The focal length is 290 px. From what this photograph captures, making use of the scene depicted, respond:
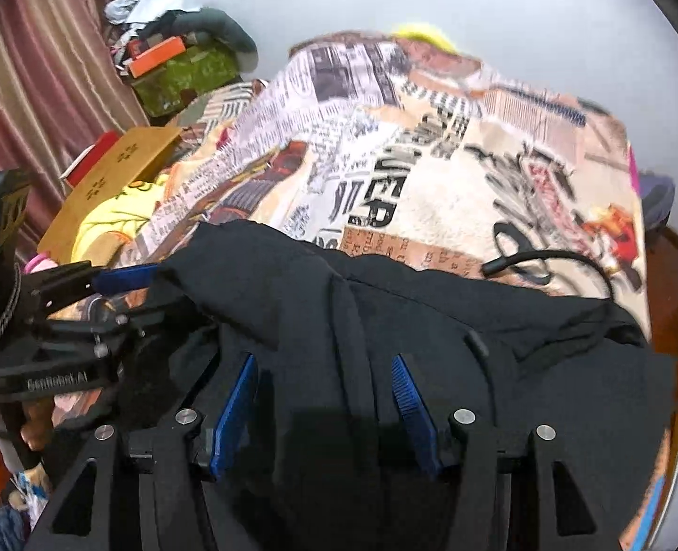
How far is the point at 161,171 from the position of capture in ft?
2.001

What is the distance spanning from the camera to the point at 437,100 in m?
0.407

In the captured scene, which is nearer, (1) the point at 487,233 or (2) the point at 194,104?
(1) the point at 487,233

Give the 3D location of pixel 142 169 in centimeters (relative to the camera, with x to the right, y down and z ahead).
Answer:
(-46.2, -26.1, 54.6)

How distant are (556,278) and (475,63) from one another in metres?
0.518

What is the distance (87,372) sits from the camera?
8.7cm

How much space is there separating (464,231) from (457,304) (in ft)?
0.249

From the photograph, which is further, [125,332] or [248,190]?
[248,190]

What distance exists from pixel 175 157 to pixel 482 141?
2.337 feet

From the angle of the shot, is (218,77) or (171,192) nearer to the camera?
(171,192)

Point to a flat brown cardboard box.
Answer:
(113, 178)

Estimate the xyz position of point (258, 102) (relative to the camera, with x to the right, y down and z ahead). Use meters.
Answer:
(-0.135, -0.304, 0.431)

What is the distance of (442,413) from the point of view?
2.93 inches

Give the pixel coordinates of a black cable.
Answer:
(540, 254)

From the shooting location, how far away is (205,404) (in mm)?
73

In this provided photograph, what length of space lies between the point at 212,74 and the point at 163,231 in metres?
1.288

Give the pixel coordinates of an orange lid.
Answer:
(158, 56)

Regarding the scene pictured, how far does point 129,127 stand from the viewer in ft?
3.884

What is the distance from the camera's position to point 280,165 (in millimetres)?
404

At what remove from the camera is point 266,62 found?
1.241m
